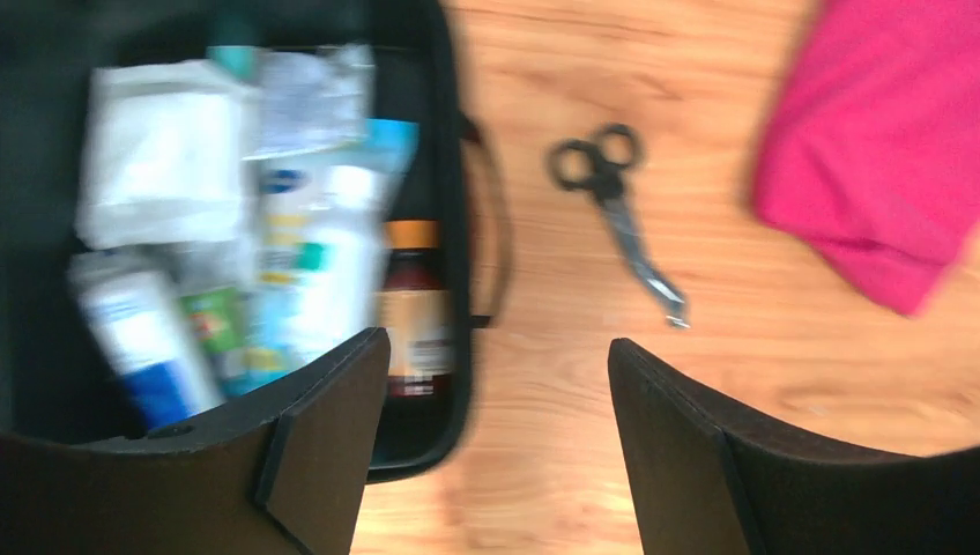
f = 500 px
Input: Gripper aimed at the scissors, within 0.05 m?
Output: No.
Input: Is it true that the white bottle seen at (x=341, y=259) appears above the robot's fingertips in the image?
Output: Yes.
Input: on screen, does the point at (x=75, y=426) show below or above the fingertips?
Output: Below.
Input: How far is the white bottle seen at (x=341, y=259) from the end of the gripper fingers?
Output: 0.147 m.
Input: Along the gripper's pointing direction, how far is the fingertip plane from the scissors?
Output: 0.186 m.
